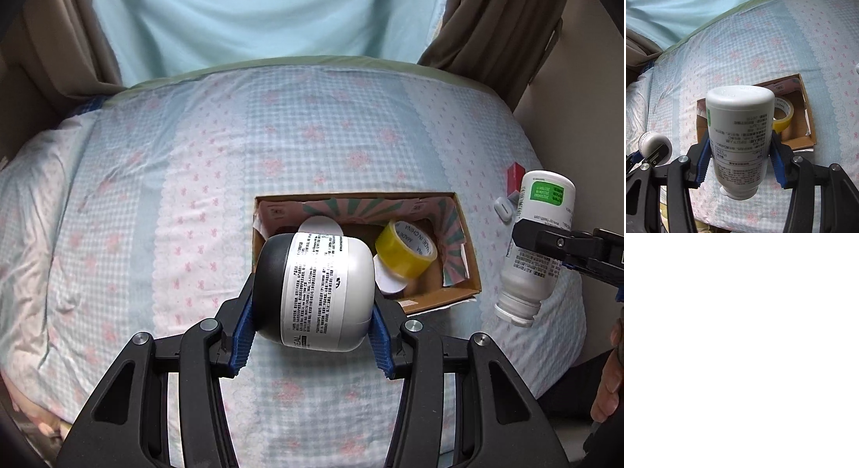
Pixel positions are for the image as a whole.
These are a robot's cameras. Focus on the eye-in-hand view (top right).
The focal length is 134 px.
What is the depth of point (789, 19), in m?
0.441
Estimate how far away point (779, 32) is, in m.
0.450
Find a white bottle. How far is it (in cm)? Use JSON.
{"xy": [740, 125], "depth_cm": 7.6}
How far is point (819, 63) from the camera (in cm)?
35.6
